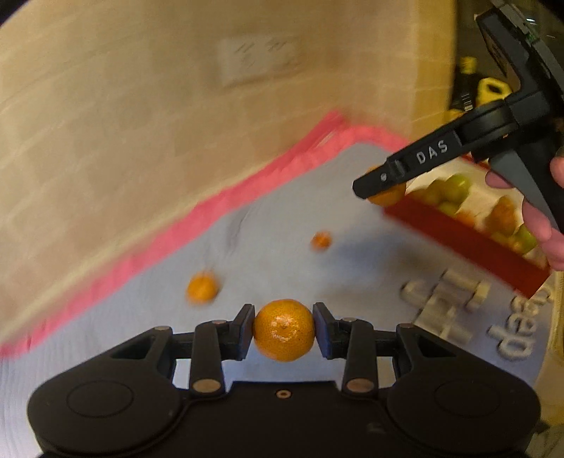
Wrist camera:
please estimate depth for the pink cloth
About 0.586 metres
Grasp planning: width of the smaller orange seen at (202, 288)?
About 0.043 metres
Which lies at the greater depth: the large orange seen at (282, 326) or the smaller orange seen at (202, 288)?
The smaller orange
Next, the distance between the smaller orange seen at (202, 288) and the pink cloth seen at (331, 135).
About 0.466 metres
